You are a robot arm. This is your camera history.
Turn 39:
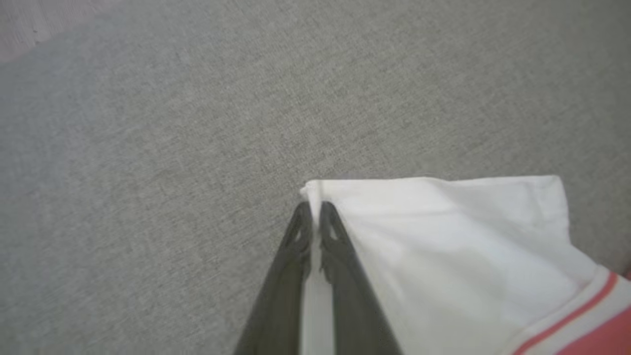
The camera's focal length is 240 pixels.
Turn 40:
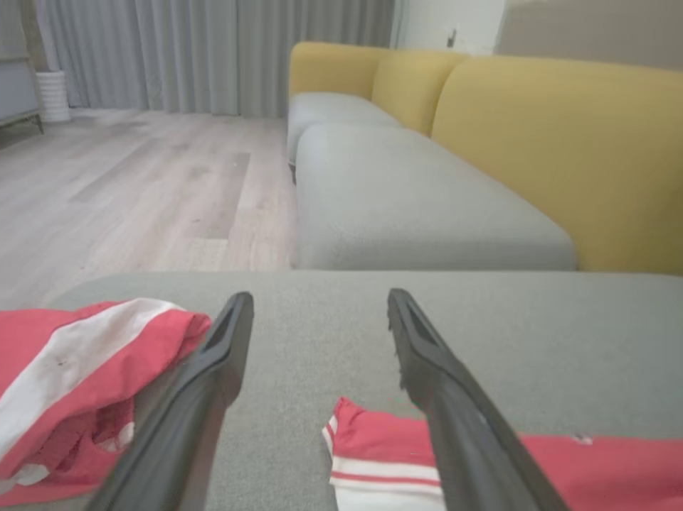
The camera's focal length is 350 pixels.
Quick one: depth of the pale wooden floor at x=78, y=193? about 151.9 cm
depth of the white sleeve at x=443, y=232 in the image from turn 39 about 9.9 cm
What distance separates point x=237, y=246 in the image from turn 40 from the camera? about 126.6 cm
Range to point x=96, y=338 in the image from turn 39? about 9.3 cm
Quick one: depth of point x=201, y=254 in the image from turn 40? about 119.2 cm
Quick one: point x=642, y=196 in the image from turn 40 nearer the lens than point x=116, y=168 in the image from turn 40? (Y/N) Y
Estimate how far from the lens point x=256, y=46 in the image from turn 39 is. about 11.4 cm
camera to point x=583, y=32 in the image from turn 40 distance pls about 124.8 cm
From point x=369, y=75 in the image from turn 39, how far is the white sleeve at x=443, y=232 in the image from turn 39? about 7.7 cm
